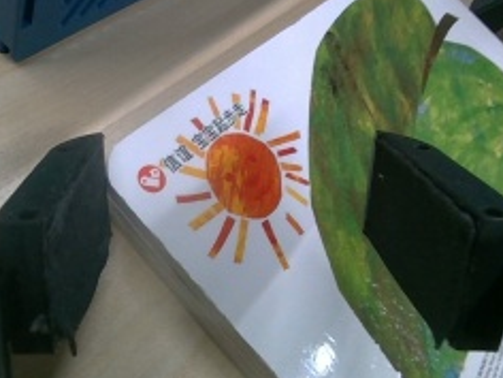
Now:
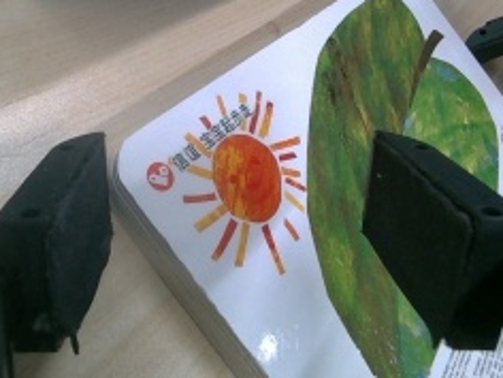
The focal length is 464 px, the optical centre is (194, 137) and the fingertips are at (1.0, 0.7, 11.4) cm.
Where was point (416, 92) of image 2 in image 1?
[429, 78]
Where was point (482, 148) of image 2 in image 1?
out of view
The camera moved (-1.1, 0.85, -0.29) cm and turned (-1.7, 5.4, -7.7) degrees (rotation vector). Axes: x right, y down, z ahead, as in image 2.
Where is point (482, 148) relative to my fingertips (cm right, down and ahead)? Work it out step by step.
Match in image 1: out of view, so can't triangulate
Estimated depth ~ 18.4 cm
Right of the camera = (x - centre x) * depth / focal length = (482 - 194) * 18.4 / 464 = 11.4 cm
Down from the camera = (y - centre y) * depth / focal length = (148 - 137) * 18.4 / 464 = 0.4 cm
From the fingertips = (right, down, depth) - fingertips = (11.4, 0.4, 18.4) - (1.0, 0.7, 11.4) = (10.4, -0.3, 7.0) cm
Between the fingers? no
